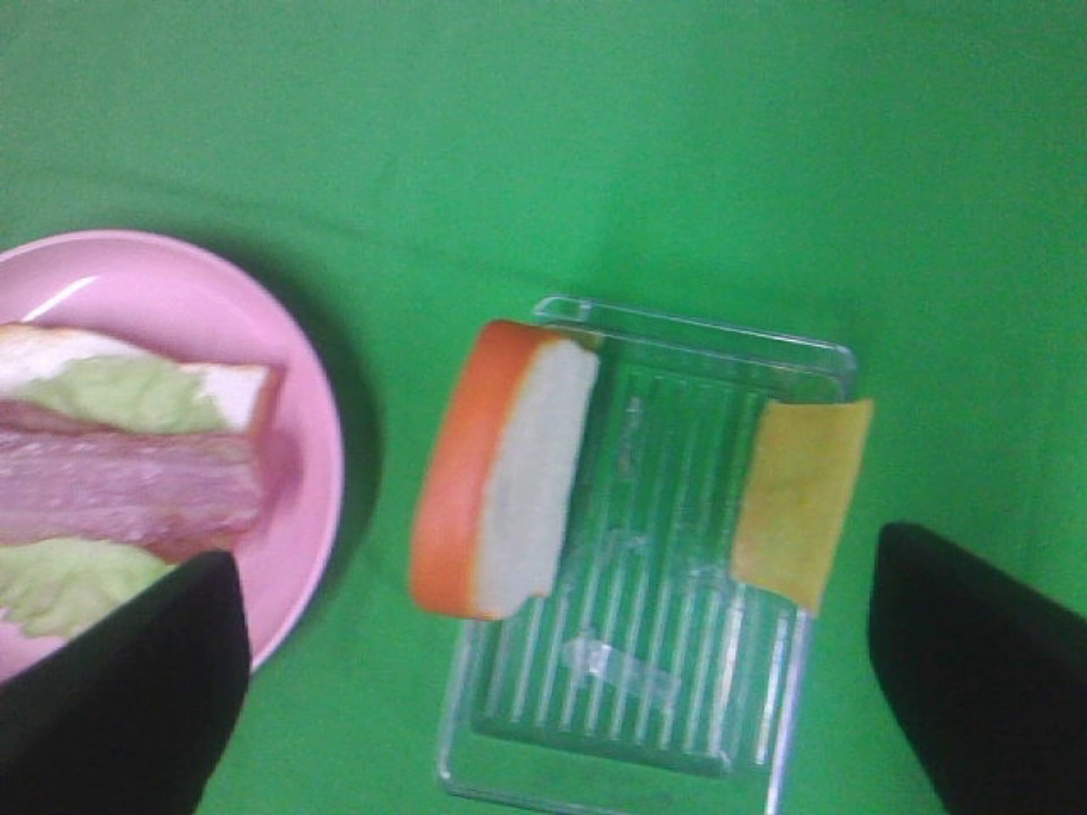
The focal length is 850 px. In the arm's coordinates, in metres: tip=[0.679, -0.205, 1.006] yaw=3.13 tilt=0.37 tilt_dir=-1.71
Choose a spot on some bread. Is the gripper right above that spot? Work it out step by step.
Bread: at (510, 467)
Spot straight below the gripper: (510, 478)
Error right in the picture: about 0.000 m
Error up in the picture: about 0.003 m
Picture right, in the arm's axes = (cos(yaw), sin(yaw)) = (cos(3.13), sin(3.13)) = (-1.000, 0.012)
Picture up, in the arm's axes = (-sin(yaw), cos(yaw)) = (-0.012, -1.000)
Move = error right * picture right + error up * picture up = 0.000 * (-1.000, 0.012) + 0.003 * (-0.012, -1.000) = (0.000, -0.003) m
Goal = tip + move = (0.679, -0.205) + (0.000, -0.003) = (0.679, -0.208) m
Length of the move = sqrt(0.000^2 + (-0.003)^2) = 0.003 m
Lined up (within 0.02 m)? 0.003 < 0.02, so yes
